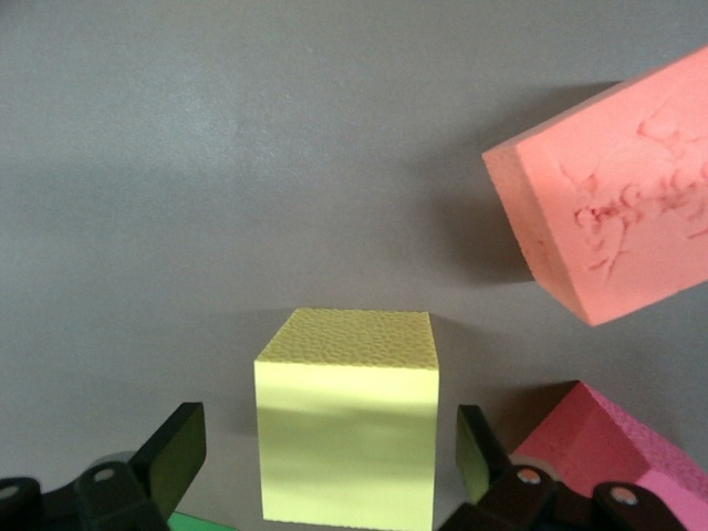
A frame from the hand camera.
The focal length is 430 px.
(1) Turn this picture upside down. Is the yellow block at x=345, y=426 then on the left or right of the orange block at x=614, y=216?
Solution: Right.
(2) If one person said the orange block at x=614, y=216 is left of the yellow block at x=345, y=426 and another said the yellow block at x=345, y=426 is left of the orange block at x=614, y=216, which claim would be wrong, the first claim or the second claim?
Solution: The first claim.
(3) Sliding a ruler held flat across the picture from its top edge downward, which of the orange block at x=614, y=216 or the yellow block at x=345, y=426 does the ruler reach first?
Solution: The orange block.
